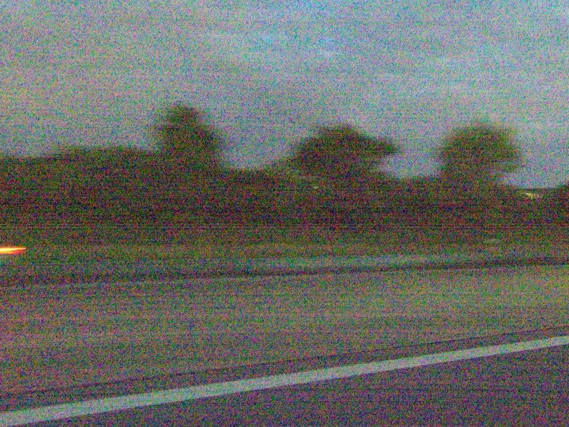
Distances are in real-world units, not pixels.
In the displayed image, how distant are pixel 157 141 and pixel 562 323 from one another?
25267 mm

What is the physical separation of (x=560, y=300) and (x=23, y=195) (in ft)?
83.9

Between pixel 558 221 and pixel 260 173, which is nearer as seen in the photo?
pixel 260 173

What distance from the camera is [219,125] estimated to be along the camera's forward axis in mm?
30137

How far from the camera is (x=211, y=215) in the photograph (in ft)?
105

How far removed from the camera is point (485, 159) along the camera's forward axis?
38.2 metres

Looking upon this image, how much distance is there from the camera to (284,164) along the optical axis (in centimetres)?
3048

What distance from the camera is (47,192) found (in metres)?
27.2

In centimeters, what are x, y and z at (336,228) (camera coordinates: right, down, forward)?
(320, 88, 3281)

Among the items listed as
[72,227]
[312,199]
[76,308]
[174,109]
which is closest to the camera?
[76,308]

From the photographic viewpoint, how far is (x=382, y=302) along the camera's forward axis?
6064 mm

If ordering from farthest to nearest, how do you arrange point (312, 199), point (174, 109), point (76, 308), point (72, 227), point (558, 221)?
point (558, 221) > point (312, 199) > point (174, 109) > point (72, 227) > point (76, 308)

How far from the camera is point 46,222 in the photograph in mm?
27436

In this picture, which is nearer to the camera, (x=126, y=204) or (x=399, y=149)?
(x=126, y=204)

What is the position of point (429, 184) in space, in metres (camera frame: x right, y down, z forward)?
(9.58, -1.85, 34.68)

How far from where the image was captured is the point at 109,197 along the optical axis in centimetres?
2822

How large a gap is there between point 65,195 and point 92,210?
1.32 m

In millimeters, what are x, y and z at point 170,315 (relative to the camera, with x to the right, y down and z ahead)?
(-1034, 911, 5278)

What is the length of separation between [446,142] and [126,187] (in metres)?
21.4

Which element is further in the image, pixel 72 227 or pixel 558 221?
pixel 558 221

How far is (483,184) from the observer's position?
35.7 metres

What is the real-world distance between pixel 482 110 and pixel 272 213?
16473 millimetres

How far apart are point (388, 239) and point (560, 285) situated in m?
24.9
